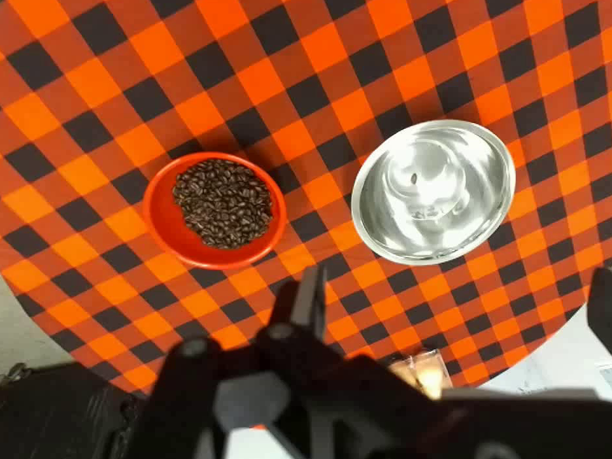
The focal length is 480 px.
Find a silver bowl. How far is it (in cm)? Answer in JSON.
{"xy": [433, 194], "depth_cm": 64.2}
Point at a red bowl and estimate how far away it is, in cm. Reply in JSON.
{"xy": [167, 220], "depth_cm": 58.1}
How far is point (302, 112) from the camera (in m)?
0.563
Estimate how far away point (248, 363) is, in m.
0.108
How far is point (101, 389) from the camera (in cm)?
160.2
